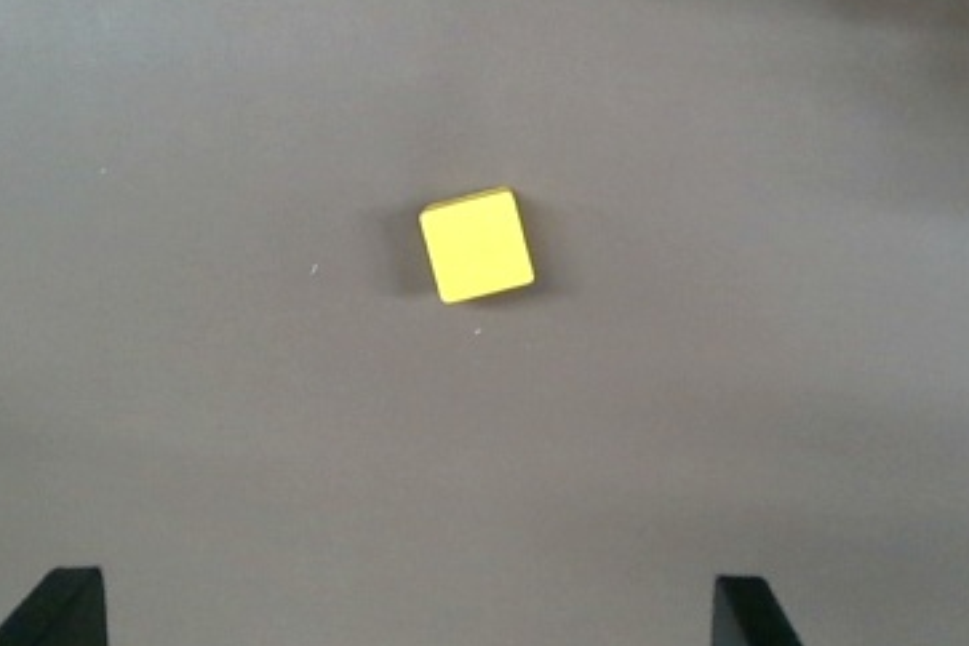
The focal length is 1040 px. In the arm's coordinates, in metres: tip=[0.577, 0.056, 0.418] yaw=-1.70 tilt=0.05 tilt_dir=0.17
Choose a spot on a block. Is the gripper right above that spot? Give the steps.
Block: at (481, 249)
Spot straight below the gripper: (470, 292)
Offset right in the image: about 0.006 m
Offset up in the image: about 0.023 m
Image right, in the arm's axes = (cos(yaw), sin(yaw)) = (cos(-1.70), sin(-1.70)) = (-0.129, -0.992)
Image up, in the arm's axes = (-sin(yaw), cos(yaw)) = (0.992, -0.129)
Move = offset right * image right + offset up * image up = 0.006 * (-0.129, -0.992) + 0.023 * (0.992, -0.129) = (0.022, -0.009) m
New position = tip + move = (0.577, 0.056) + (0.022, -0.009) = (0.599, 0.047) m
Distance to move = sqrt(0.022^2 + (-0.009)^2) = 0.024 m
Lined up (within 0.02 m)? 0.024 >= 0.02, so no
